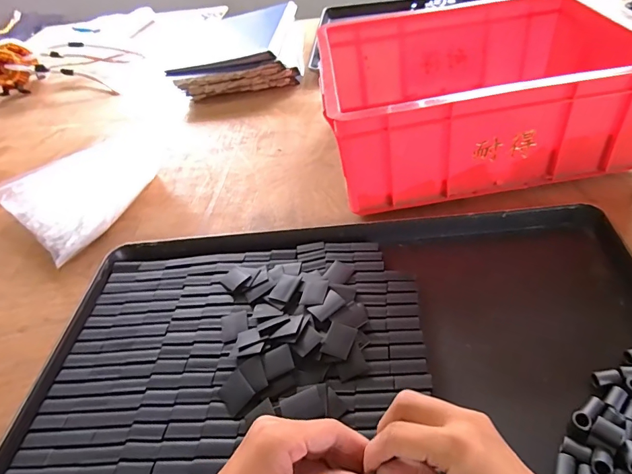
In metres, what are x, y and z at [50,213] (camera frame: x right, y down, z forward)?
(-0.359, -0.033, 0.619)

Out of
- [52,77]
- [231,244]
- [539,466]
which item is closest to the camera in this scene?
[539,466]

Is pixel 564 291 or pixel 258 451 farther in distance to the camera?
pixel 564 291

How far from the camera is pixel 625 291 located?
1.240 ft

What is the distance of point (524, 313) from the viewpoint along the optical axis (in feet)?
1.275

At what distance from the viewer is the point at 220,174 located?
67.1 centimetres

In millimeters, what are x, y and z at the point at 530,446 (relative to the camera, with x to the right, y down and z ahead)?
(170, 166, 311)

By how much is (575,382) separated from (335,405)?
0.206m

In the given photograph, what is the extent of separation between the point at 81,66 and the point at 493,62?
0.929 meters

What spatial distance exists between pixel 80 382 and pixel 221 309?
5.65 inches

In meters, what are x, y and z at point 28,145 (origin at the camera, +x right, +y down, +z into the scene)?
(-0.536, -0.175, 0.855)

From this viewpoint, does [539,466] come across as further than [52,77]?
No

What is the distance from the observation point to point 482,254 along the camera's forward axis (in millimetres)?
465

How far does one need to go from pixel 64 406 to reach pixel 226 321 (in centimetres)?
15.9

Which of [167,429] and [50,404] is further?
[50,404]

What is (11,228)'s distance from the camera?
2.213ft

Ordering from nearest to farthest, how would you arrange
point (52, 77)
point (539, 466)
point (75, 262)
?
point (539, 466)
point (75, 262)
point (52, 77)

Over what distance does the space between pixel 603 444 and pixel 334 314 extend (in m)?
0.243

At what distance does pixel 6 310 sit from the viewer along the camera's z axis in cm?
54.0

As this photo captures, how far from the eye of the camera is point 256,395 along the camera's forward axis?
0.374 m

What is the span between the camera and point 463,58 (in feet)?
2.166

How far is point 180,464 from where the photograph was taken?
0.357 meters

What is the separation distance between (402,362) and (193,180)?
45.2 centimetres
